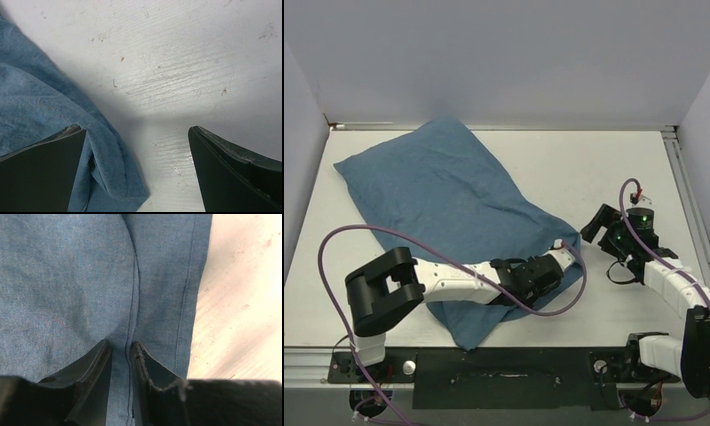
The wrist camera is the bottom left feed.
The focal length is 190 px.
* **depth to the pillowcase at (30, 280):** 5.3 inches
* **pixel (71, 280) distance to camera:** 5.4 inches
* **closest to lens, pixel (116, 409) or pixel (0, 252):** pixel (0, 252)
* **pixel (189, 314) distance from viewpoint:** 5.8 inches
